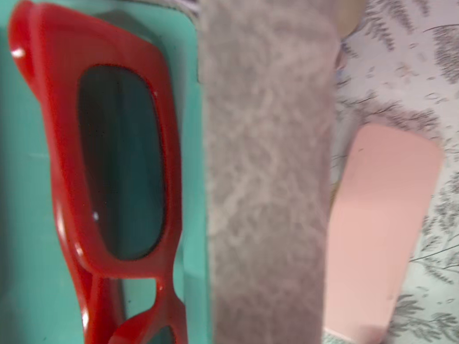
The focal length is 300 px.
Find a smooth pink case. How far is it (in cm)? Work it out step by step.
Position in the image: (380, 205)
Edges: (339, 336), (404, 131)
Size in the image = sqrt((404 - 339)^2 + (336 - 131)^2) = 215 px
True size: about 16.8 cm
Distance from the camera = focal length * true size / size in the image = 300 * 16.8 / 215 = 23.4 cm
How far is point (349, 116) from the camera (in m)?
0.26
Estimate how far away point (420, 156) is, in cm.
24.3
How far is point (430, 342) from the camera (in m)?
0.27
